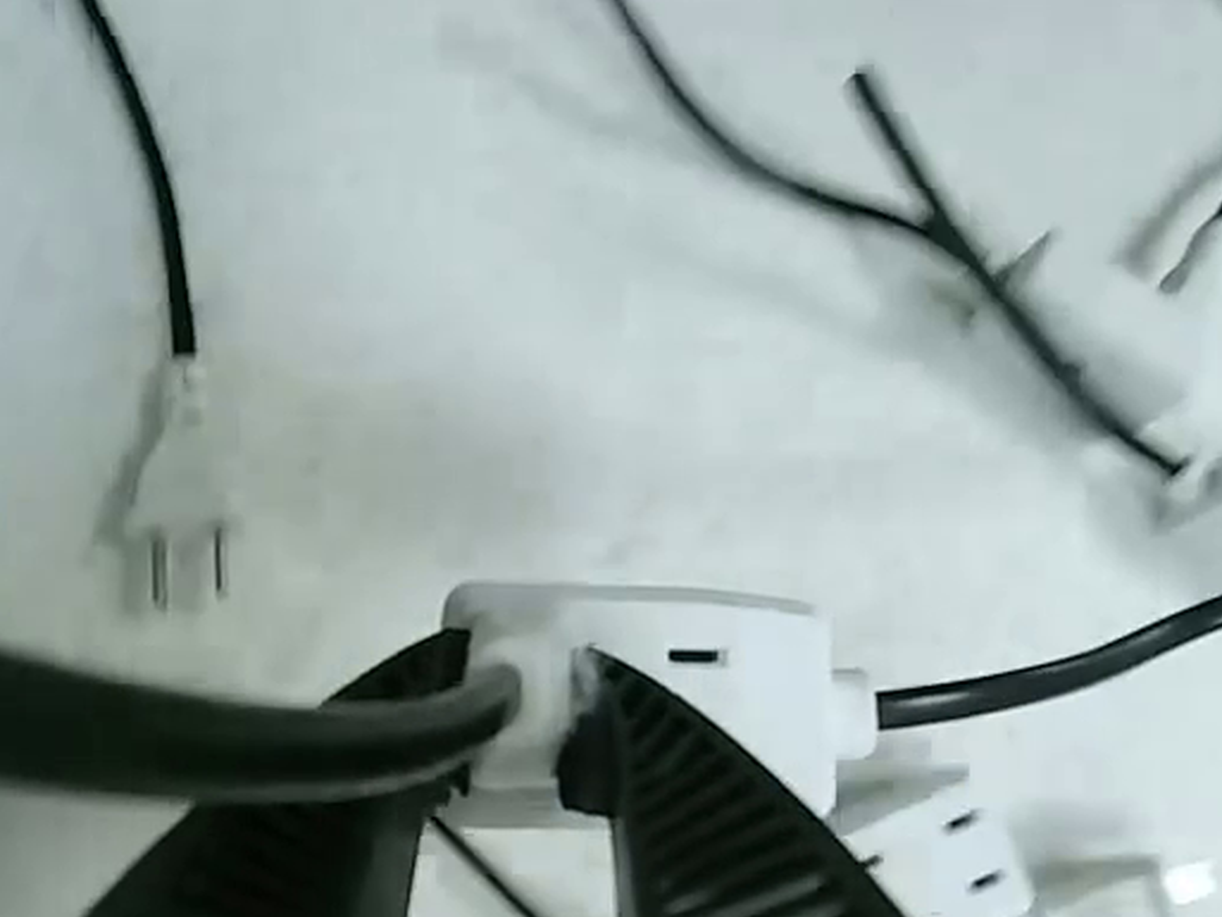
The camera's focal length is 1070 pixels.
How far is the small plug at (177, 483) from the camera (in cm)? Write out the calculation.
Actual span ≈ 4.8 cm
Edge pixels: (177, 358), (177, 575)
Span in pixels = 575 − 358 = 217 px
Distance from the camera = focal length × actual span / span in pixels = 1070 × 4.8 / 217 = 23.7 cm
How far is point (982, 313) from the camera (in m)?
0.271
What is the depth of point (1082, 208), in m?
0.293
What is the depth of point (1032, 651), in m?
0.255
